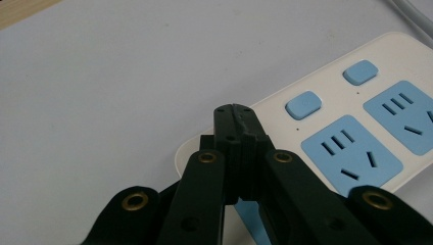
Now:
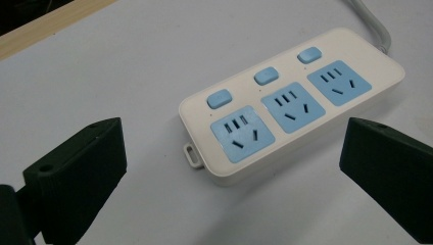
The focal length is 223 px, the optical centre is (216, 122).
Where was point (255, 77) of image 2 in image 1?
[288, 107]
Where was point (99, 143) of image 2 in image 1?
on the gripper
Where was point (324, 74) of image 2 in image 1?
[387, 101]
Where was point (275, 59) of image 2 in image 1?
[312, 79]
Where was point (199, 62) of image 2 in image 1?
[198, 77]
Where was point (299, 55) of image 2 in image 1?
[346, 72]
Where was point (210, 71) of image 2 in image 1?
[214, 90]
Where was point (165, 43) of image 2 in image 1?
[150, 49]
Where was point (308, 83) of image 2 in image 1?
[367, 116]
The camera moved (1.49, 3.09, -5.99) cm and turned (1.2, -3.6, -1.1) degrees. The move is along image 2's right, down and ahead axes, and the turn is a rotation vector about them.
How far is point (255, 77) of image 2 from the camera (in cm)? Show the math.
In image 1: (288, 107)
Lens distortion: small
Without the rotation = (288, 107) rotated by (-1.2, 3.6, 1.1) degrees = (304, 113)
Shift in x = 304 - 255 = 49 px
Pixels from centre = 304 - 216 = 88 px
Depth = (focal length * move right - pixels from centre * move ahead) / shift = (223 * 1.49 - 88 * (-5.99)) / 49 = (332.27 - (-527.12)) / 49 = 859.39 / 49 = 17.5 cm
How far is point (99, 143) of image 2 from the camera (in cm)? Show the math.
In image 1: it moves with the camera, so can't triangulate
Depth by eye ~ 7.4 cm
